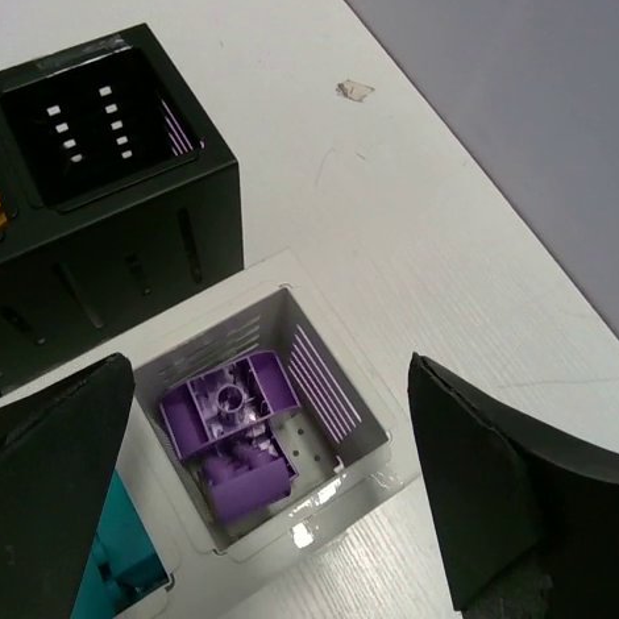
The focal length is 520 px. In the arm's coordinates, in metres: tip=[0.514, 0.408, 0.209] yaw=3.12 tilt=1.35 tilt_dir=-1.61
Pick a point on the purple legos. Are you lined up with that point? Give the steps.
Purple legos: at (232, 428)
Spot straight below the gripper: (258, 446)
Error right in the picture ≈ -0.012 m
Error up in the picture ≈ 0.005 m
Picture right, in the arm's axes = (cos(yaw), sin(yaw)) = (cos(3.12), sin(3.12)) = (-1.000, 0.022)
Picture up, in the arm's axes = (-sin(yaw), cos(yaw)) = (-0.022, -1.000)
Move = error right × picture right + error up × picture up = -0.012 × (-1.000, 0.022) + 0.005 × (-0.022, -1.000) = (0.012, -0.005) m
Target = tip + move = (0.514, 0.408) + (0.012, -0.005) = (0.526, 0.403) m
Length of the move = √(0.012² + (-0.005)²) = 0.013 m
Lined up (within 0.02 m)? 0.013 < 0.02, so yes
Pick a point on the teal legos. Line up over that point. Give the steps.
Teal legos: at (113, 566)
Spot straight below the gripper: (258, 446)
Error right in the picture ≈ -0.057 m
Error up in the picture ≈ -0.053 m
Picture right, in the arm's axes = (cos(yaw), sin(yaw)) = (cos(3.12), sin(3.12)) = (-1.000, 0.022)
Picture up, in the arm's axes = (-sin(yaw), cos(yaw)) = (-0.022, -1.000)
Move = error right × picture right + error up × picture up = -0.057 × (-1.000, 0.022) + (-0.053) × (-0.022, -1.000) = (0.058, 0.052) m
Target = tip + move = (0.514, 0.408) + (0.058, 0.052) = (0.572, 0.460) m
Length of the move = √(0.058² + 0.052²) = 0.078 m
Already lined up (within 0.02 m)? 0.078 ≥ 0.02, so no
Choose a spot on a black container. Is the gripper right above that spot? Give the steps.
Black container: at (121, 269)
Spot straight below the gripper: (258, 446)
Error right in the picture ≈ -0.073 m
Error up in the picture ≈ 0.082 m
Picture right, in the arm's axes = (cos(yaw), sin(yaw)) = (cos(3.12), sin(3.12)) = (-1.000, 0.022)
Picture up, in the arm's axes = (-sin(yaw), cos(yaw)) = (-0.022, -1.000)
Move = error right × picture right + error up × picture up = -0.073 × (-1.000, 0.022) + 0.082 × (-0.022, -1.000) = (0.071, -0.084) m
Target = tip + move = (0.514, 0.408) + (0.071, -0.084) = (0.585, 0.324) m
Length of the move = √(0.071² + (-0.084)²) = 0.110 m
Lined up (within 0.02 m)? 0.110 ≥ 0.02, so no
